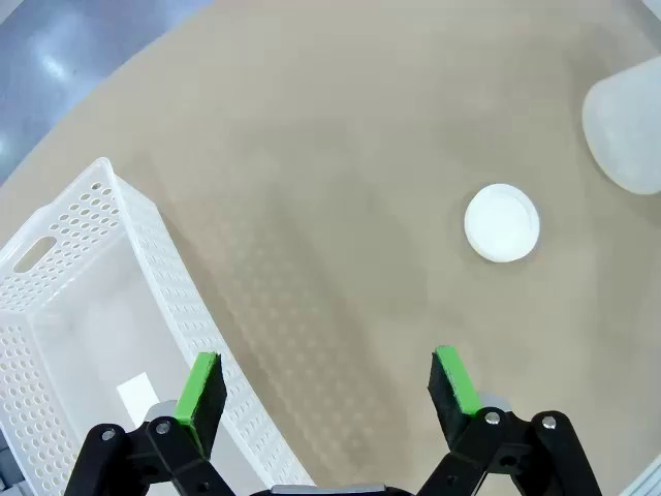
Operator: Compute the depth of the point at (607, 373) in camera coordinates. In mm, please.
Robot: 225
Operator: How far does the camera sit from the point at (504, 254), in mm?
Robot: 240
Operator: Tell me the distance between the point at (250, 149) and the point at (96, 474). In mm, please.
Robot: 245
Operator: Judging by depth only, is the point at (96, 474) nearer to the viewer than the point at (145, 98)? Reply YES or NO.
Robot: YES
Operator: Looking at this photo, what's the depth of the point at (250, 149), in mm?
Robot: 273
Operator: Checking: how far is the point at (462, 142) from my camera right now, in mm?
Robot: 259
